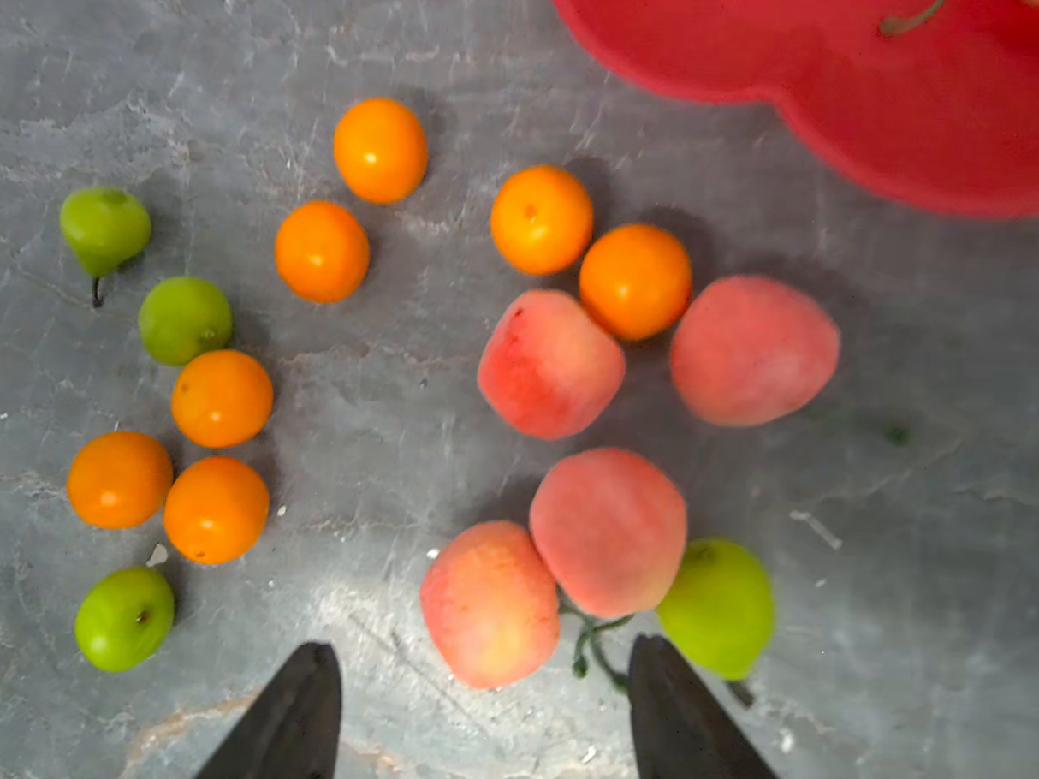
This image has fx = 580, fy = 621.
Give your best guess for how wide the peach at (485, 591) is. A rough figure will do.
approximately 4 cm
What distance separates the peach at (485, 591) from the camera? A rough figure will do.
approximately 16 cm
